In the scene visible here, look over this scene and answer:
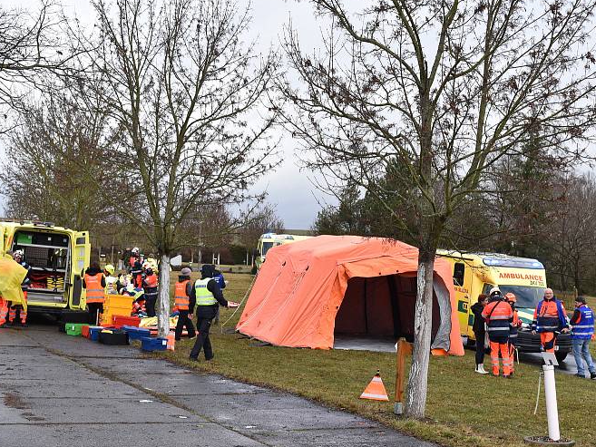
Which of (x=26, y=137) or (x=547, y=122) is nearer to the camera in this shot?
(x=547, y=122)

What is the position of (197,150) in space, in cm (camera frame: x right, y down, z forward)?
(-210, -151, 1719)

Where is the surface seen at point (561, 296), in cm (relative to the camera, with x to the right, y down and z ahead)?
(1362, 376, 4249)

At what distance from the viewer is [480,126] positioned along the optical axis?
10188 millimetres

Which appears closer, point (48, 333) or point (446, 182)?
point (446, 182)

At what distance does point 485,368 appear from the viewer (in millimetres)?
17285

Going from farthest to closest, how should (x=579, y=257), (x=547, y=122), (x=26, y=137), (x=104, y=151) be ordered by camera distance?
1. (x=579, y=257)
2. (x=26, y=137)
3. (x=104, y=151)
4. (x=547, y=122)

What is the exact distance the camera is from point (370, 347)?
1936 centimetres

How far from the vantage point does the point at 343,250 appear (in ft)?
62.2

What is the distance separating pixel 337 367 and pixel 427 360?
5.20 meters

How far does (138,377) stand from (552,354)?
6.09m

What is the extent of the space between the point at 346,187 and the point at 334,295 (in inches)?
326

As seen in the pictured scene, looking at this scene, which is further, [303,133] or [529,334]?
[529,334]

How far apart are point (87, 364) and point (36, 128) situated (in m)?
15.0

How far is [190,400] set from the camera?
34.9ft

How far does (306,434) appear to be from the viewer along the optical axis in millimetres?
8838

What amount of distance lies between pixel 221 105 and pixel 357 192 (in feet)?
23.7

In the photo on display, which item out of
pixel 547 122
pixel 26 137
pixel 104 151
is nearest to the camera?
pixel 547 122

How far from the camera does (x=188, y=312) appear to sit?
1797 cm

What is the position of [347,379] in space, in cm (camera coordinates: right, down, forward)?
(84, 262, 1380)

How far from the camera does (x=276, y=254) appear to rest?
74.2 feet

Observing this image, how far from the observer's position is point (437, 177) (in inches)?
401

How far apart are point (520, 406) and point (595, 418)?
1.08 m
